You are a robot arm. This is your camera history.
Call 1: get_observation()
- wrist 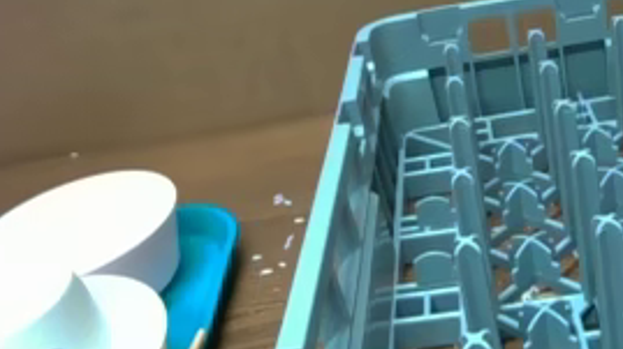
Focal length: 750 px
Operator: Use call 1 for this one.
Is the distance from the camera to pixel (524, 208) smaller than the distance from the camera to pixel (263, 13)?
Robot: yep
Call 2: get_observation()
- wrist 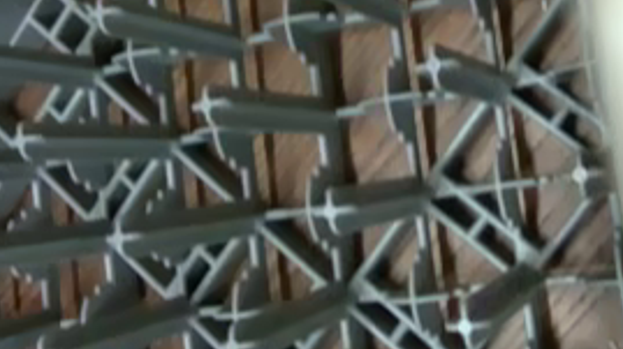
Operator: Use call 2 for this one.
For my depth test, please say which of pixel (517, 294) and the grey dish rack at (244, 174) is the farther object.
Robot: grey dish rack at (244, 174)
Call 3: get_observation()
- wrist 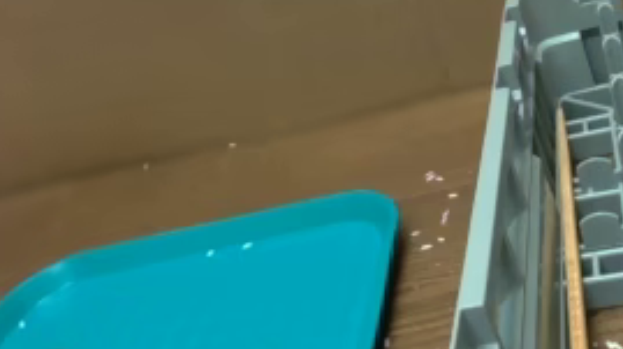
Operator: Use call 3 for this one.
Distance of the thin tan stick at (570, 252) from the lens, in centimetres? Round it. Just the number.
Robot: 36
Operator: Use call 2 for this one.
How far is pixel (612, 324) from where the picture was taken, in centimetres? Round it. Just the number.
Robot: 27
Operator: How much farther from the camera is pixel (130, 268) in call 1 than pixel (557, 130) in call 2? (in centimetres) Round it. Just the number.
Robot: 16
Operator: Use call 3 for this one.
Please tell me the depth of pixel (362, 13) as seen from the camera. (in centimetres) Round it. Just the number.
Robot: 62
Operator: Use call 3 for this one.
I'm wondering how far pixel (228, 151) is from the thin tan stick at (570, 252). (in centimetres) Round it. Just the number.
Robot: 42
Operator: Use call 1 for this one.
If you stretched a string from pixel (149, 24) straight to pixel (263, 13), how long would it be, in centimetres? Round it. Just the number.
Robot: 9
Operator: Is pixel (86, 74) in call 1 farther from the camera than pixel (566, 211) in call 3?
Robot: yep
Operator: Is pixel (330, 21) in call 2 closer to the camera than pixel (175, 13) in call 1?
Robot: yep
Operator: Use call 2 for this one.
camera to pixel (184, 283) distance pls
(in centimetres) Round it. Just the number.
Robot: 34
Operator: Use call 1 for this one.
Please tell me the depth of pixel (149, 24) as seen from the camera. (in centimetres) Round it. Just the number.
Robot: 64
